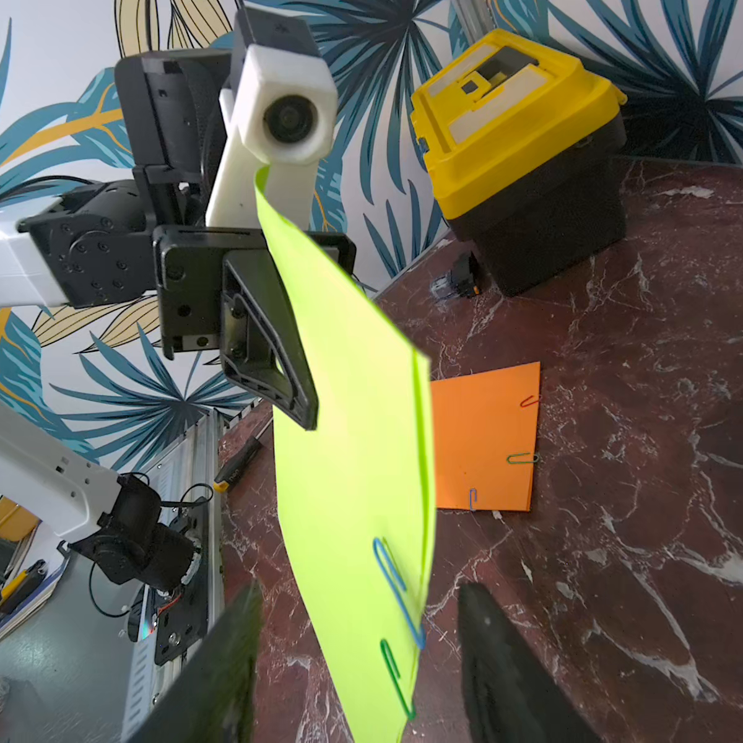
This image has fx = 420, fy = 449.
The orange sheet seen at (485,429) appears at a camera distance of 411 millimetres.
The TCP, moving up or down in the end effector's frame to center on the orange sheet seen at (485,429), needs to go 148 millimetres down.
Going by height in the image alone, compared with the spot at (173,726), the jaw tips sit higher.
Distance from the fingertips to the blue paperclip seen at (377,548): 25 millimetres.
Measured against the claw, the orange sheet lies right.
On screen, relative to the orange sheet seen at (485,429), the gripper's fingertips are lower.
